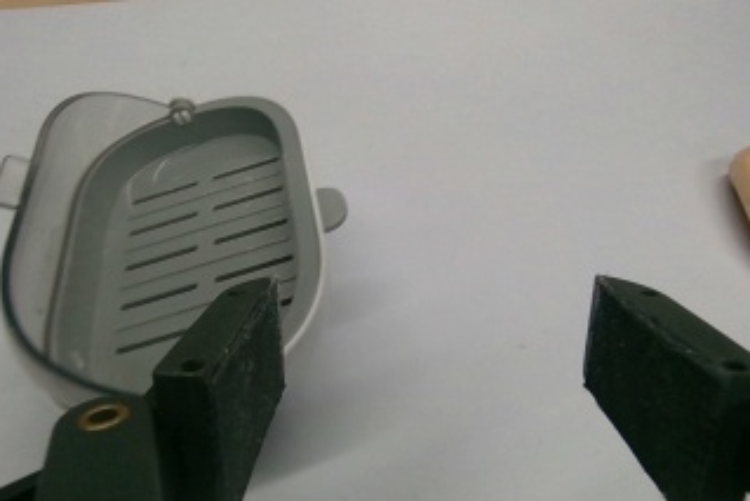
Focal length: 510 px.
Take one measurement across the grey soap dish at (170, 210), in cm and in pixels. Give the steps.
Actual size: about 9.5 cm
Edge pixels: (3, 261), (344, 204)
Apparent size = sqrt((344 - 3)^2 + (261 - 204)^2) = 346 px
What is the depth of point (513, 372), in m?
0.19
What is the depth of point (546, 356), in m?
0.20
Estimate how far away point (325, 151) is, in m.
0.26
